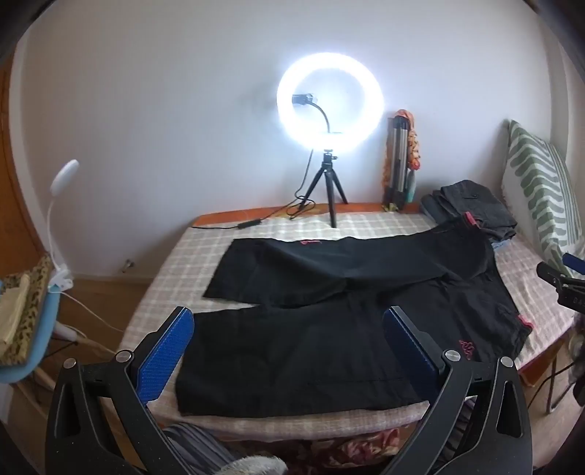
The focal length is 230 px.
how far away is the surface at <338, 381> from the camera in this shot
The depth is 25.0 cm.
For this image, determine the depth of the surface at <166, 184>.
It's roughly 66.8 cm from the lens.
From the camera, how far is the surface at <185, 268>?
Maybe 46.9 cm.
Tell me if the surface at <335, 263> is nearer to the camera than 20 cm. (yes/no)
no
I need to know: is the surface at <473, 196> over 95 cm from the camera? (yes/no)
no
